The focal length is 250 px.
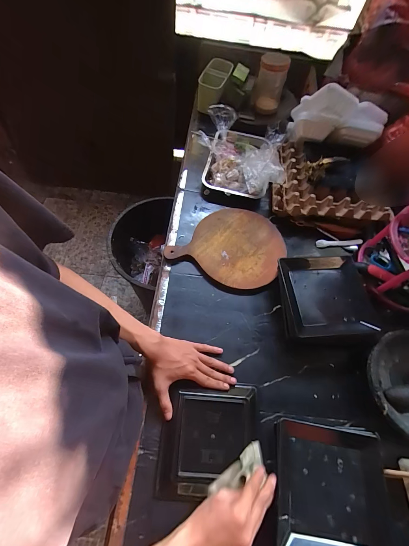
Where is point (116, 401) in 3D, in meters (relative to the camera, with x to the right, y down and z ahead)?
(-0.122, 0.179, 0.343)

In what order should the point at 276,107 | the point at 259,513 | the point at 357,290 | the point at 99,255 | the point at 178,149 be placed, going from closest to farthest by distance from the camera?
the point at 259,513, the point at 357,290, the point at 276,107, the point at 99,255, the point at 178,149

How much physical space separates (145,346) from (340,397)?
0.44 meters

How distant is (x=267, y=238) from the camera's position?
700 millimetres

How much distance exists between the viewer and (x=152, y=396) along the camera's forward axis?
49.3cm

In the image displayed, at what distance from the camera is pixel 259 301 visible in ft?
2.05

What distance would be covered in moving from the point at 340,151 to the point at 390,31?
331 mm

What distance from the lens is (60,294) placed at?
291 mm

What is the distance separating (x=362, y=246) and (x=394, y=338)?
25.8 centimetres

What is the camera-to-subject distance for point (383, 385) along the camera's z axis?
523 millimetres

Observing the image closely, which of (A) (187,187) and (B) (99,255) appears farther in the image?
(B) (99,255)

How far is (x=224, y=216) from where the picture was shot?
72.3 cm

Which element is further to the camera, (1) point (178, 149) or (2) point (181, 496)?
(1) point (178, 149)

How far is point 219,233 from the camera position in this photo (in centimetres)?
69.7

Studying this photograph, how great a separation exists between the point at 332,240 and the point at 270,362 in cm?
41.3

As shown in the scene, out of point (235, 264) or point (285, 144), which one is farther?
point (285, 144)

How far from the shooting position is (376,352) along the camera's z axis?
547 millimetres

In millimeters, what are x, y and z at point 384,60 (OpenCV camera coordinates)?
(558, -657, 762)

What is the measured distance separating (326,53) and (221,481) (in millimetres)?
2188

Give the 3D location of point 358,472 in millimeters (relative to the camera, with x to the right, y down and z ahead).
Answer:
(293, 378, 471)

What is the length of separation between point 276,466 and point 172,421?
21.2 cm

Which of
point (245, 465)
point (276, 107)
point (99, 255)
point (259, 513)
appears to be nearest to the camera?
point (259, 513)

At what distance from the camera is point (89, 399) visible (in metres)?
0.29
